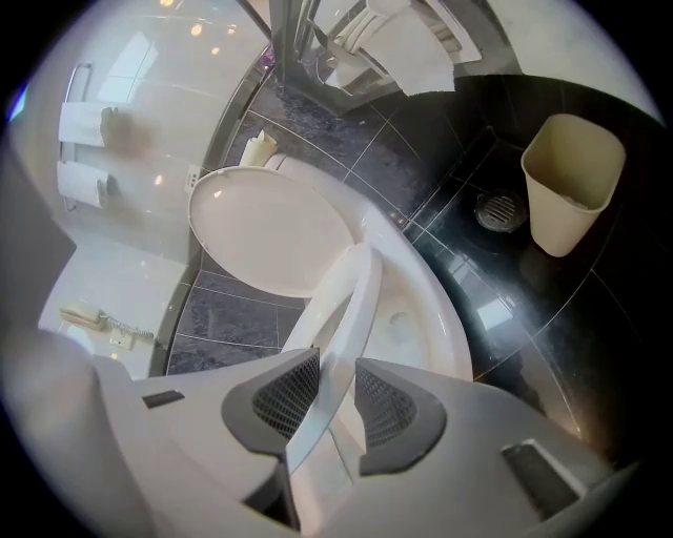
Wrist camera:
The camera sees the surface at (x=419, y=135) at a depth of 457 millimeters.
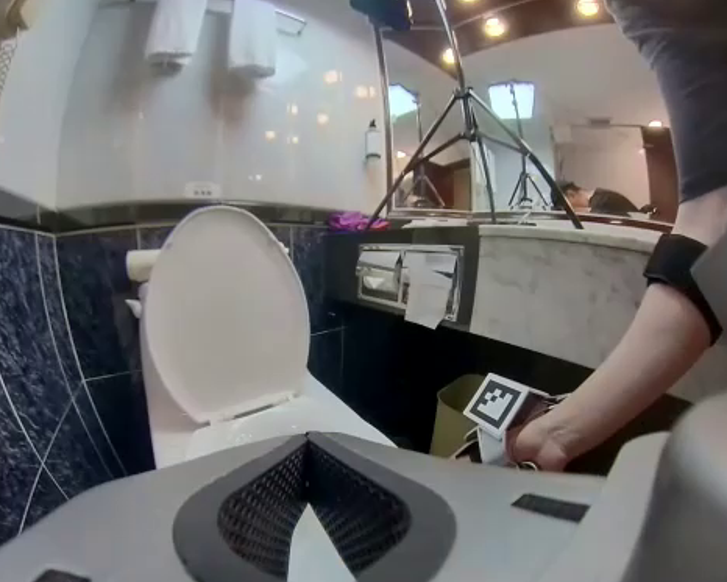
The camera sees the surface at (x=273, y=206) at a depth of 692 millimeters.
